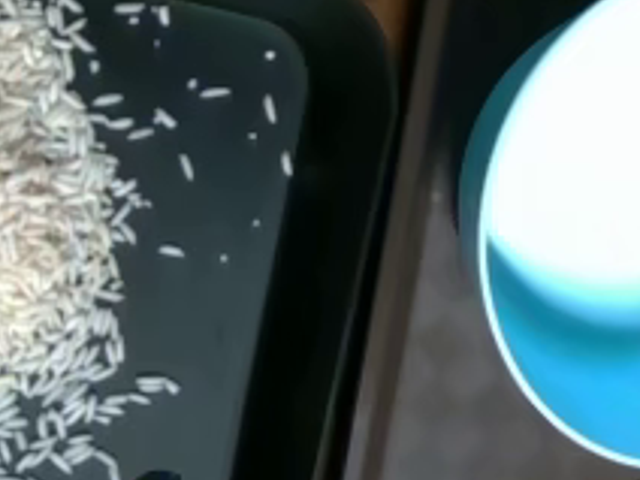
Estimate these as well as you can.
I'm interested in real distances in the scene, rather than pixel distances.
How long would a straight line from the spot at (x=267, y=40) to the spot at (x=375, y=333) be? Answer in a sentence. The spot at (x=375, y=333) lies at a distance from the spot at (x=267, y=40) of about 3.0 inches.
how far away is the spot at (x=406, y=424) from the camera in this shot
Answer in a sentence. Relative to the camera, the spot at (x=406, y=424) sits at a depth of 10.3 inches.
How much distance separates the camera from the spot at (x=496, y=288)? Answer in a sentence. The camera depth at the spot at (x=496, y=288) is 10.0 inches.
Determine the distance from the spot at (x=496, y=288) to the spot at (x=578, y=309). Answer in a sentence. Going straight from the spot at (x=496, y=288) to the spot at (x=578, y=309) covers 1.0 inches.
